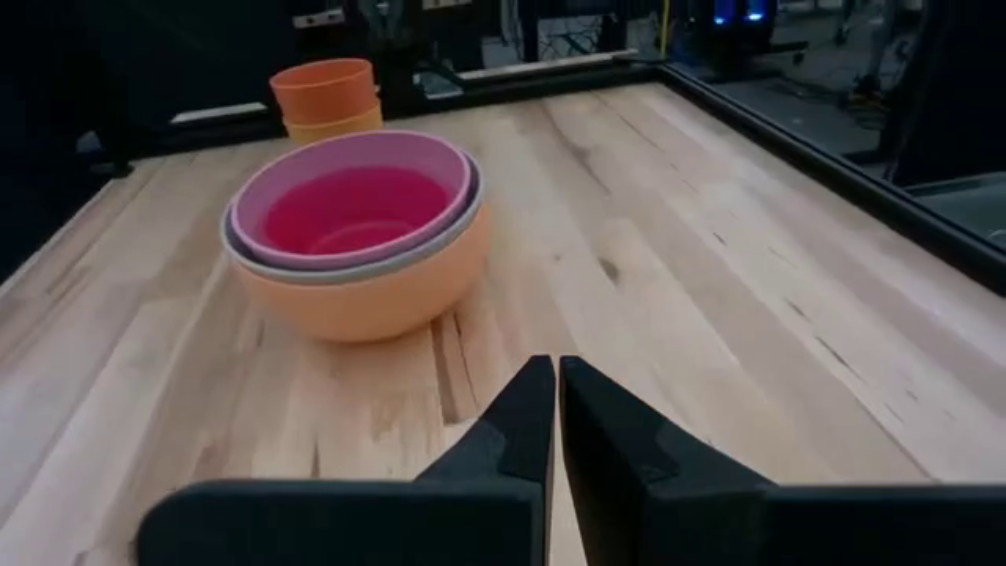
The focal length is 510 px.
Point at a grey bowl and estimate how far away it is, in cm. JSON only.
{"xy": [368, 269], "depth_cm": 27.2}
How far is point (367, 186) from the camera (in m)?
0.383
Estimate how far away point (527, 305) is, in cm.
35.6
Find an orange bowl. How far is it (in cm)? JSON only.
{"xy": [368, 308], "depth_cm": 29.0}
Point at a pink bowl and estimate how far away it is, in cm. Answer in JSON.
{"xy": [357, 195], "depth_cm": 38.4}
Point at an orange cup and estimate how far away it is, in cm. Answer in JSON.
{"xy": [323, 88], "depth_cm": 37.3}
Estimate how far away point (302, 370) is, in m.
0.323
